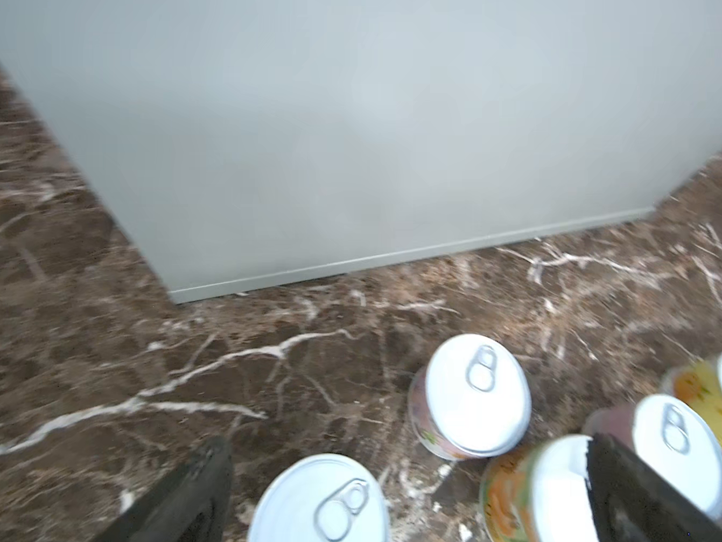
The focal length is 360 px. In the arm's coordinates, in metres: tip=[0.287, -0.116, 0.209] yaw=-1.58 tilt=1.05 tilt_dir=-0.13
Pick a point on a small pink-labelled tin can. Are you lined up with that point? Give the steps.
Small pink-labelled tin can: pixel (468, 391)
Where the gripper would land, going straight down: (353, 483)
Gap right in the image ≈ 0.076 m
Gap up in the image ≈ 0.051 m
Image right, in the arm's axes = (cos(yaw), sin(yaw)) = (cos(-1.58), sin(-1.58)) = (-0.009, -1.000)
Image up, in the arm's axes = (-sin(yaw), cos(yaw)) = (1.000, -0.009)
Move = gap right * image right + gap up * image up = 0.076 * (-0.009, -1.000) + 0.051 * (1.000, -0.009) = (0.050, -0.076) m
Target = tip + move = (0.287, -0.116) + (0.050, -0.076) = (0.337, -0.192) m
Length of the move = sqrt(0.050^2 + (-0.076)^2) = 0.091 m
Lined up (within 0.02 m)? 0.091 >= 0.02, so no
